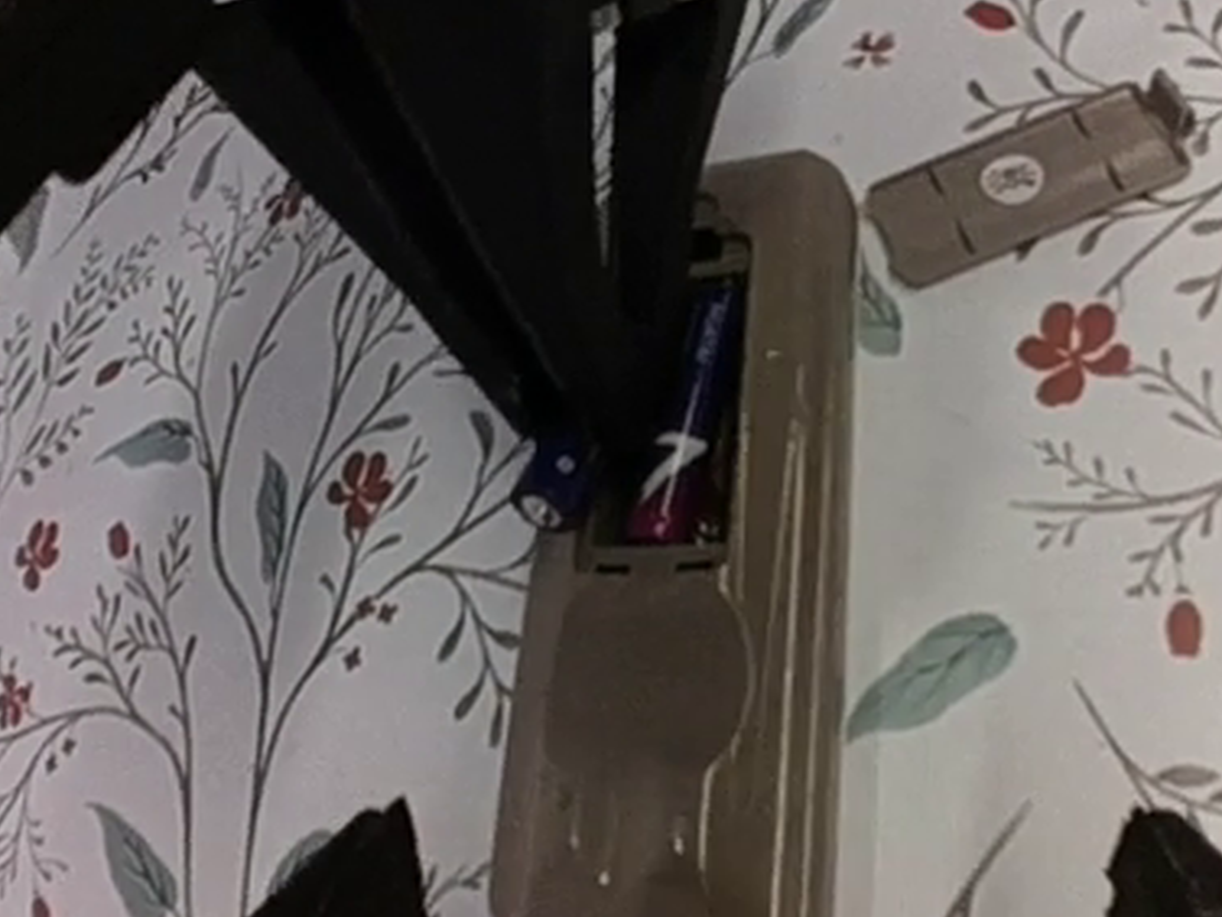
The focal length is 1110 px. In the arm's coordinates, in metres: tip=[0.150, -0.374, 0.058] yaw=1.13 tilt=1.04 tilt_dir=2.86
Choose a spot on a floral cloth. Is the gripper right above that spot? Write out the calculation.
Floral cloth: pixel (138, 596)
Where the gripper would land: (872, 894)
Offset right in the image: about -0.151 m
Offset up in the image: about 0.051 m
Image right, in the arm's axes = (cos(yaw), sin(yaw)) = (cos(1.13), sin(1.13)) = (0.427, 0.904)
Image up, in the arm's axes = (-sin(yaw), cos(yaw)) = (-0.904, 0.427)
Move = offset right * image right + offset up * image up = -0.151 * (0.427, 0.904) + 0.051 * (-0.904, 0.427) = (-0.111, -0.115) m
Target = tip + move = (0.150, -0.374) + (-0.111, -0.115) = (0.039, -0.489) m
Distance to move = sqrt((-0.111)^2 + (-0.115)^2) = 0.160 m
Lined up (within 0.02 m)? 0.160 >= 0.02, so no
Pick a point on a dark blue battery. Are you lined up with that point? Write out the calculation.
Dark blue battery: pixel (664, 515)
Where the gripper would land: (872, 894)
Offset right in the image: about -0.025 m
Offset up in the image: about 0.052 m
Image right, in the arm's axes = (cos(yaw), sin(yaw)) = (cos(1.13), sin(1.13)) = (0.427, 0.904)
Image up, in the arm's axes = (-sin(yaw), cos(yaw)) = (-0.904, 0.427)
Move = offset right * image right + offset up * image up = -0.025 * (0.427, 0.904) + 0.052 * (-0.904, 0.427) = (-0.058, 0.000) m
Target = tip + move = (0.150, -0.374) + (-0.058, 0.000) = (0.092, -0.374) m
Distance to move = sqrt((-0.058)^2 + 0.000^2) = 0.058 m
Lined up (within 0.02 m)? 0.058 >= 0.02, so no
